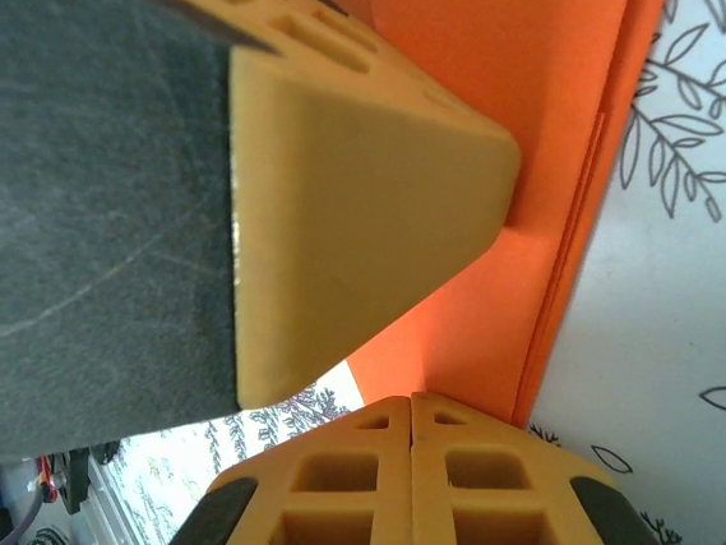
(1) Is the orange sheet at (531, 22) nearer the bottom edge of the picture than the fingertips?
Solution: no
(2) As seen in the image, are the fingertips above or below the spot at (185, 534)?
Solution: above
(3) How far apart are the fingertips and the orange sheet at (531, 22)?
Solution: 0.070 m
